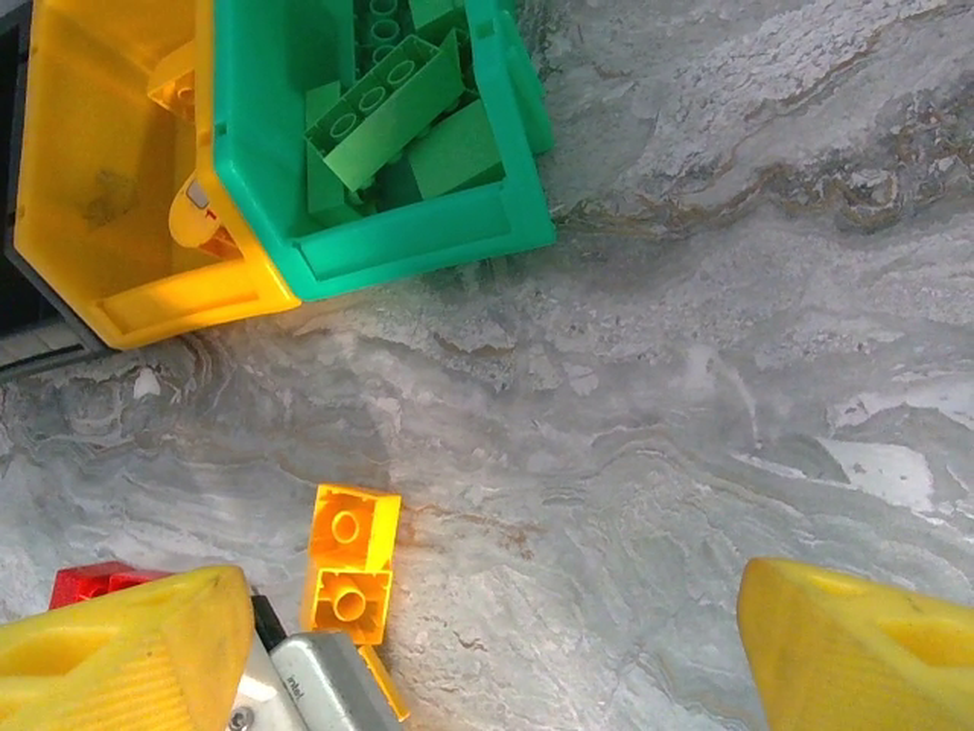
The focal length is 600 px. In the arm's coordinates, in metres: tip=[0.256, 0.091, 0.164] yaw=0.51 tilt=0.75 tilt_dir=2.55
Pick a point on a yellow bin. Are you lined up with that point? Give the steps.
Yellow bin: at (116, 102)
Where the gripper would land, going straight down: (648, 532)
Offset right in the picture ≈ -0.261 m
Offset up in the picture ≈ 0.232 m
Picture right, in the arm's axes = (cos(yaw), sin(yaw)) = (cos(0.51), sin(0.51)) = (0.873, 0.488)
Picture up, in the arm's axes = (-sin(yaw), cos(yaw)) = (-0.488, 0.873)
Move = offset right · picture right + offset up · picture up = -0.261 · (0.873, 0.488) + 0.232 · (-0.488, 0.873) = (-0.341, 0.075) m
Goal = tip + move = (0.256, 0.091) + (-0.341, 0.075) = (-0.085, 0.166) m
Length of the move = √((-0.341)² + 0.075²) = 0.349 m
Lined up (within 0.02 m)? 0.349 ≥ 0.02, so no
